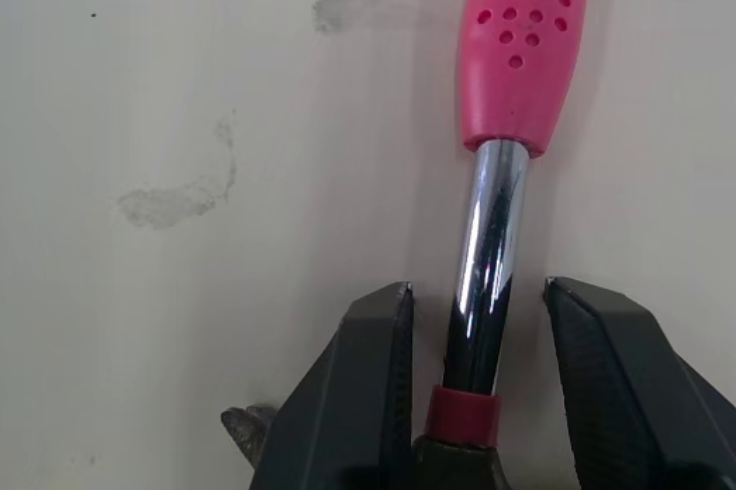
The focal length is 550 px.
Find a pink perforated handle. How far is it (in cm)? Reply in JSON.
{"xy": [522, 30], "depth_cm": 9.5}
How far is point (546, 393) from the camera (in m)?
0.099
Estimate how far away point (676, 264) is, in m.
0.100
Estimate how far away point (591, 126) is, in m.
0.105
